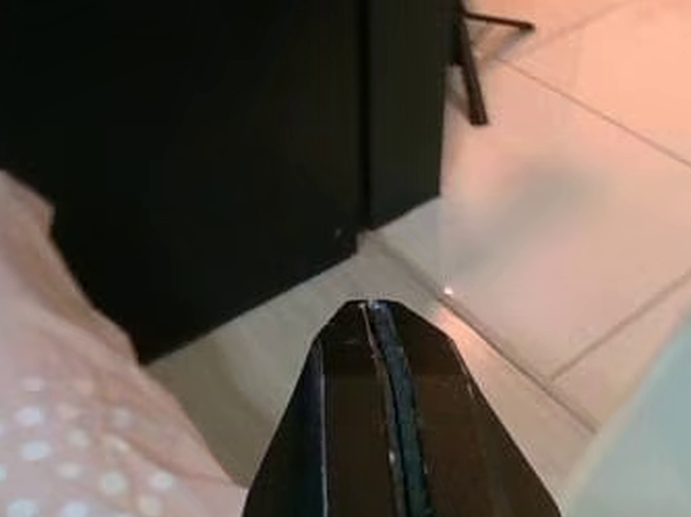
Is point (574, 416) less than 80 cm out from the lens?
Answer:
No.
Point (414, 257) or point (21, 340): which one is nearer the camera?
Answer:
Point (21, 340).
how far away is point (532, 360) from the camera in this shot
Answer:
111.2 cm.
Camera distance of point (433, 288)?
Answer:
119.8 cm.
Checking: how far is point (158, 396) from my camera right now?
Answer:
52.7 cm.
